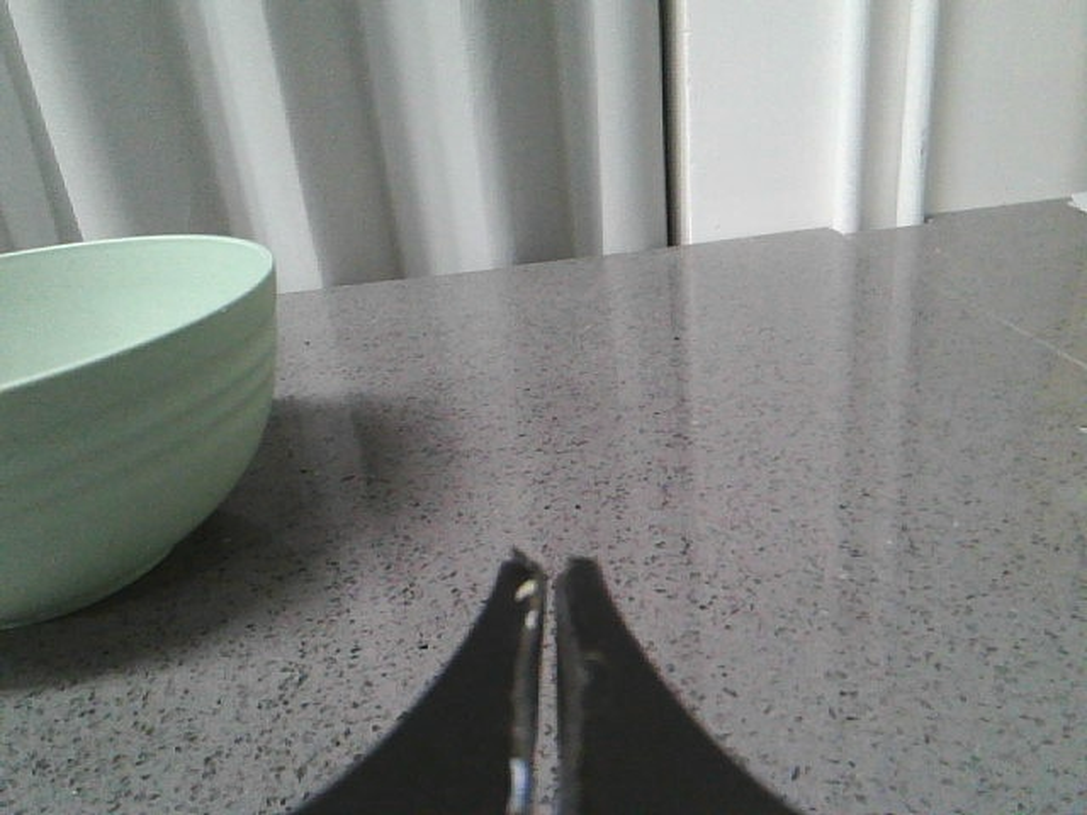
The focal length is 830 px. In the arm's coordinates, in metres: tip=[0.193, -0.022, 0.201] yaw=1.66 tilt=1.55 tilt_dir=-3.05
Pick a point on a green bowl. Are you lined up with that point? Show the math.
Green bowl: pixel (121, 408)
Where the gripper would land if lowered vertically: below the image
Offset right in the image ≈ -0.115 m
Offset up in the image ≈ 0.111 m
Image right, in the arm's axes = (cos(yaw), sin(yaw)) = (cos(1.66), sin(1.66)) = (-0.089, 0.996)
Image up, in the arm's axes = (-sin(yaw), cos(yaw)) = (-0.996, -0.089)
Move = offset right × image right + offset up × image up = -0.115 × (-0.089, 0.996) + 0.111 × (-0.996, -0.089) = (-0.100, -0.124) m
New position = tip + move = (0.193, -0.022) + (-0.100, -0.124) = (0.093, -0.146) m
Distance to move = √((-0.100)² + (-0.124)²) = 0.159 m
Lined up (within 0.02 m)? 0.159 ≥ 0.02, so no
